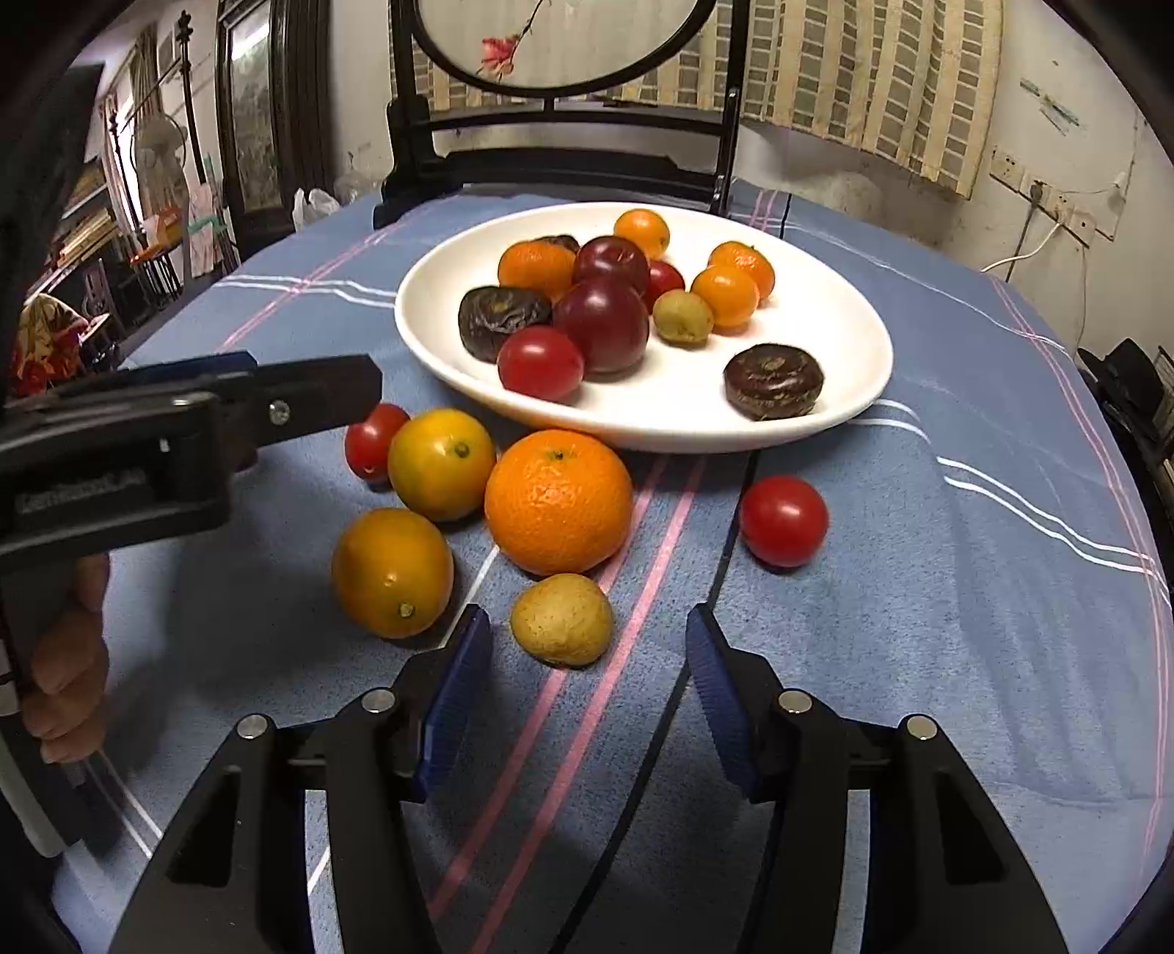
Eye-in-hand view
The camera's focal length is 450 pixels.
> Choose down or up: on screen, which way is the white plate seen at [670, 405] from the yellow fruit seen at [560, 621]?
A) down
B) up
B
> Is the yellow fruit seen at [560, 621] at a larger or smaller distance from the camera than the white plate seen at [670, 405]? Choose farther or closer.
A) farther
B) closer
B
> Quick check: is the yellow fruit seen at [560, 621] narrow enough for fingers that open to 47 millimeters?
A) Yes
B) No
A
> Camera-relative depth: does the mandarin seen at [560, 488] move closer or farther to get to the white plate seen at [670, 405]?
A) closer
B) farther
B
